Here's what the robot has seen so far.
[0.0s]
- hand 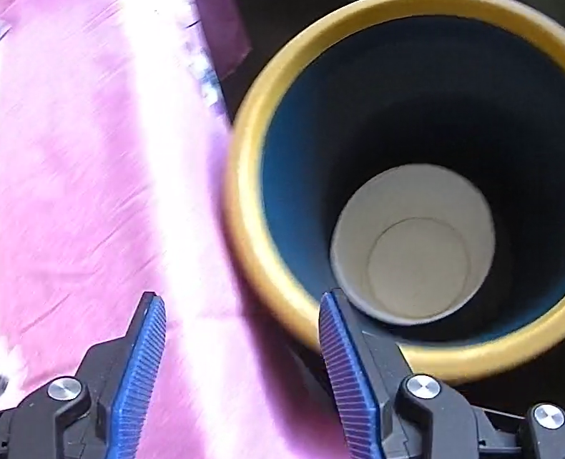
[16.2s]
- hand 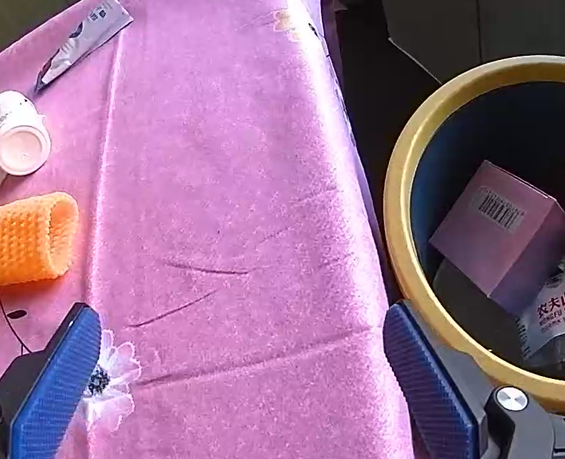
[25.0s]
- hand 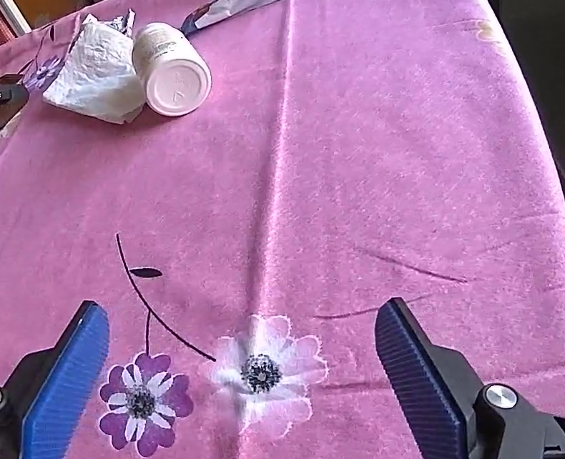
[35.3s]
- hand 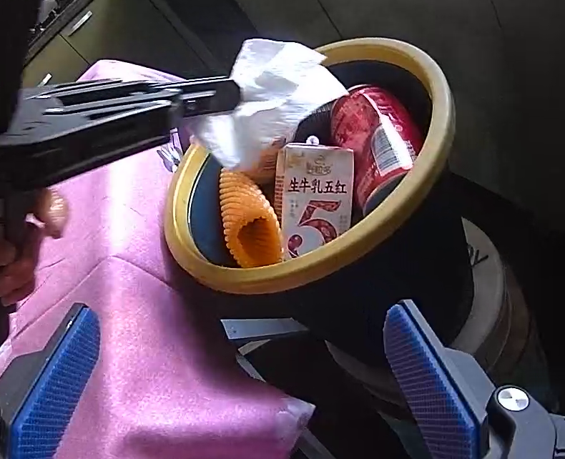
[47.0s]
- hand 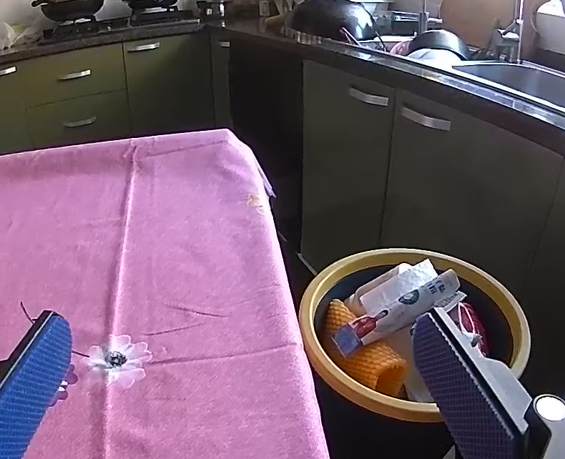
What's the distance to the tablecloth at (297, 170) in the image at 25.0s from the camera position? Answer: The picture puts the tablecloth at (297, 170) in the image at 25.0s at a depth of 23.3 cm.
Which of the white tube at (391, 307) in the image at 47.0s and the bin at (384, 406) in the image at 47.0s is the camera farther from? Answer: Between the white tube at (391, 307) in the image at 47.0s and the bin at (384, 406) in the image at 47.0s, the one lying at greater depth is the white tube.
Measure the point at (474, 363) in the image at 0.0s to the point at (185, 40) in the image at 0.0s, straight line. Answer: Straight-line distance, the point at (474, 363) in the image at 0.0s to the point at (185, 40) in the image at 0.0s: 31.1 cm.
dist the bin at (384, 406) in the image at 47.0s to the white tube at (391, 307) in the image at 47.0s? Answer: The actual distance between the bin at (384, 406) in the image at 47.0s and the white tube at (391, 307) in the image at 47.0s is close to 9.5 cm.
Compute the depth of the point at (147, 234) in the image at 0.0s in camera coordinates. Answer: The depth of the point at (147, 234) in the image at 0.0s is 23.2 cm.
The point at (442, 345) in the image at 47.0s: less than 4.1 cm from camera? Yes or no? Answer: no
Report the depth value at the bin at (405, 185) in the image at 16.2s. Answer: The distance between the lens and the bin at (405, 185) in the image at 16.2s is 25.0 cm.
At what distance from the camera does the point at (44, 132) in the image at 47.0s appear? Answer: Measured from the camera, the point at (44, 132) in the image at 47.0s is 169.6 cm away.
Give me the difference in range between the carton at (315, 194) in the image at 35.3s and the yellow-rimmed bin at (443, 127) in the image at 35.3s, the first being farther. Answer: The depth gap between the yellow-rimmed bin at (443, 127) in the image at 35.3s and the farther carton at (315, 194) in the image at 35.3s is 7.7 cm.
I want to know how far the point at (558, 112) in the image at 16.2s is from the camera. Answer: The picture puts the point at (558, 112) in the image at 16.2s at a depth of 27.1 cm.
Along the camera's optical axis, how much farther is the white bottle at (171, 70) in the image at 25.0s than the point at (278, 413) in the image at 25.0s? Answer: From the viewpoint, the white bottle at (171, 70) in the image at 25.0s is farther than the point at (278, 413) in the image at 25.0s by approximately 10.1 cm.
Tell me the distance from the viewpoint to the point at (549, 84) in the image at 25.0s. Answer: The point at (549, 84) in the image at 25.0s has a depth from the camera of 82.5 cm.
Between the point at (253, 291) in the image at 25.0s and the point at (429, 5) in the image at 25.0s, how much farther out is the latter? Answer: The depth of the point at (429, 5) in the image at 25.0s exceeds that of the point at (253, 291) in the image at 25.0s by 9.9 cm.
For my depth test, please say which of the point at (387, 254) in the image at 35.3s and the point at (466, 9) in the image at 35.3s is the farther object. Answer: Between the point at (466, 9) in the image at 35.3s and the point at (387, 254) in the image at 35.3s, the one that lies farther from the camera is the point at (466, 9) in the image at 35.3s.
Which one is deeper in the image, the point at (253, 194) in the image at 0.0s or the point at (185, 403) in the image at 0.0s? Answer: Given the point at (185, 403) in the image at 0.0s and the point at (253, 194) in the image at 0.0s, the farther one from the lens is the point at (253, 194) in the image at 0.0s.
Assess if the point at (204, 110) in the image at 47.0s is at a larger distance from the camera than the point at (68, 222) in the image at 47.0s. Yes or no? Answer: yes
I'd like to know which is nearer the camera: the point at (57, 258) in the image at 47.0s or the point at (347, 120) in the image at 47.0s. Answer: Of the point at (57, 258) in the image at 47.0s and the point at (347, 120) in the image at 47.0s, the shallower in depth is the point at (57, 258) in the image at 47.0s.
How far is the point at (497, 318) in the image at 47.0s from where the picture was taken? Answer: The picture puts the point at (497, 318) in the image at 47.0s at a depth of 42.0 cm.
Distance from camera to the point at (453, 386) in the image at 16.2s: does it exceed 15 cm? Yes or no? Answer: no
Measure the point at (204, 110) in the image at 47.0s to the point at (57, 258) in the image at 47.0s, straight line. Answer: The point at (204, 110) in the image at 47.0s and the point at (57, 258) in the image at 47.0s are 168.5 cm apart.
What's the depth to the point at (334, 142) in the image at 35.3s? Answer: From the lens, the point at (334, 142) in the image at 35.3s is about 35.0 cm away.
